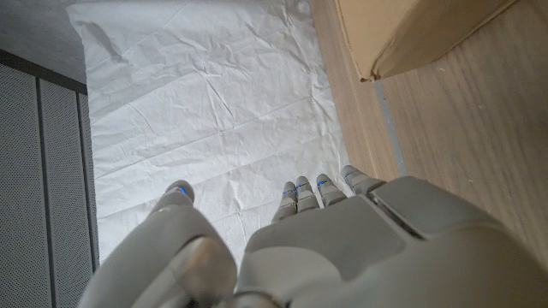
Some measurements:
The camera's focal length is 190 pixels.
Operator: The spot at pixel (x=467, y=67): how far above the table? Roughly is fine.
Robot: 0 in
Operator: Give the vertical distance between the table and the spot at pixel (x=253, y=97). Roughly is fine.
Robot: 9 in
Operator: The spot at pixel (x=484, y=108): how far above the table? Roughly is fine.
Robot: 0 in
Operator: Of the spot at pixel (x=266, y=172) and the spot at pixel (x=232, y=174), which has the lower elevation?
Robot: the spot at pixel (x=266, y=172)
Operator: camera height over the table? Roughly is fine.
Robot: 5 in
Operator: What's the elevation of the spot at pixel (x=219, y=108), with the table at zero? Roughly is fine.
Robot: 13 in
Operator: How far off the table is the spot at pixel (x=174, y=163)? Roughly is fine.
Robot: 20 in
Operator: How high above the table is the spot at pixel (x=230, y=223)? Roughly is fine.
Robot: 14 in
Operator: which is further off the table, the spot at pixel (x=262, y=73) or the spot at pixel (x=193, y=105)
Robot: the spot at pixel (x=193, y=105)
